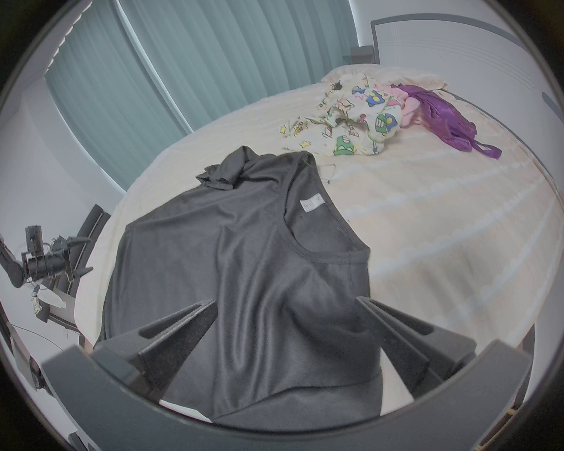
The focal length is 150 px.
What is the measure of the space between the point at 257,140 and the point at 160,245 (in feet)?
1.228

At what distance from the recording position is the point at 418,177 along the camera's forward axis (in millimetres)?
179

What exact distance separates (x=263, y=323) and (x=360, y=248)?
12.9cm

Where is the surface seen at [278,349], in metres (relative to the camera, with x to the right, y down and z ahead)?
(-0.003, 0.117, 0.120)

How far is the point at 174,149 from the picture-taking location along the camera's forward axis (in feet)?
2.835

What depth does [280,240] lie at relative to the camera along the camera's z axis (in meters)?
0.189

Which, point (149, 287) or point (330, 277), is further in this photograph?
point (149, 287)

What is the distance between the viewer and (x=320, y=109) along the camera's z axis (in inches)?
12.44

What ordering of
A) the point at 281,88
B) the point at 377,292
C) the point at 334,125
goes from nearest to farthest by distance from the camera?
the point at 377,292
the point at 334,125
the point at 281,88

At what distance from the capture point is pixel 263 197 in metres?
0.241

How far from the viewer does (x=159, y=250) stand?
0.259 metres

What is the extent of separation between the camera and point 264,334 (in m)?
0.132

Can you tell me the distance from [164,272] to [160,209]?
23.5cm

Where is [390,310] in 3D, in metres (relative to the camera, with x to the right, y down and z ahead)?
(0.058, 0.045, 0.065)

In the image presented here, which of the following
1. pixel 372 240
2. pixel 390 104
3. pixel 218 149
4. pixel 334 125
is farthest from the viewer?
pixel 218 149

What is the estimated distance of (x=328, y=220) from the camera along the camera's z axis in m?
0.187

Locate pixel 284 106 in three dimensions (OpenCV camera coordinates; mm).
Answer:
(11, -536, 579)

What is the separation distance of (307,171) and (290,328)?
0.218 metres

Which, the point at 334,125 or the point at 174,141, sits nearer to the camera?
the point at 334,125

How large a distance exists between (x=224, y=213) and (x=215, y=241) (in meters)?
0.052

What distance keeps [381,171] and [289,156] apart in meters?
0.152

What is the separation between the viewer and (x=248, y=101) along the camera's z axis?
115.9 cm

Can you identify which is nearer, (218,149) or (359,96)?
(359,96)
